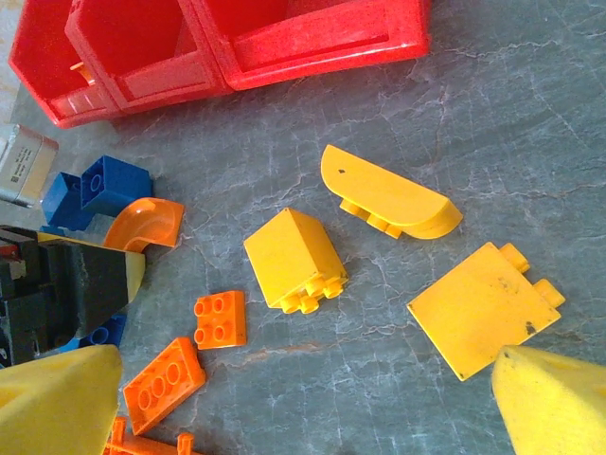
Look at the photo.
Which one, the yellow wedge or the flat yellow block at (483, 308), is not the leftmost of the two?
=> the flat yellow block
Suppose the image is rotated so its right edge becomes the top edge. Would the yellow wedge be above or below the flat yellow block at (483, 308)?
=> below
